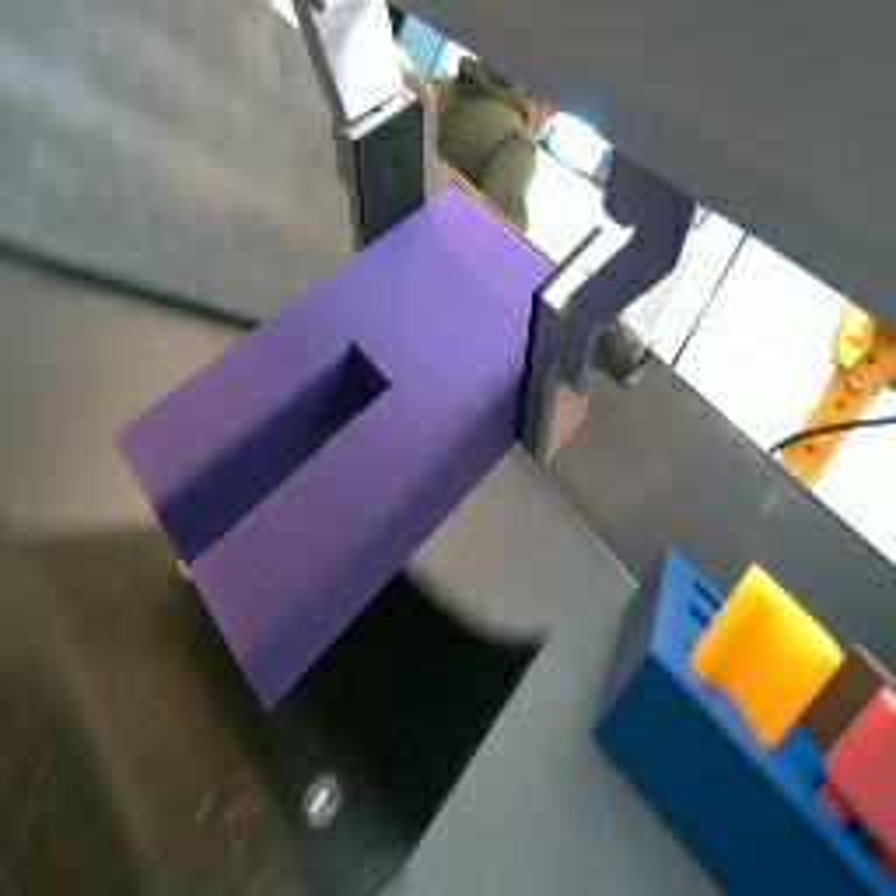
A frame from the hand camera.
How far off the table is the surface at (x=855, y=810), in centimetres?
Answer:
5.9 cm
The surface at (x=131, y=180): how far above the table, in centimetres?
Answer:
3.9 cm
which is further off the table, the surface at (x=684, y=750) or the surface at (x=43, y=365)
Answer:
The surface at (x=684, y=750)
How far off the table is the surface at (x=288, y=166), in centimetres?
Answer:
7.6 cm
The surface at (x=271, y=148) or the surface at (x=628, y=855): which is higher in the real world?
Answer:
The surface at (x=271, y=148)
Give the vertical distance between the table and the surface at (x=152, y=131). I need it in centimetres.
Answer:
5.9 cm
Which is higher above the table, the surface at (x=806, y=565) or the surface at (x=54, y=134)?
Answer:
The surface at (x=806, y=565)
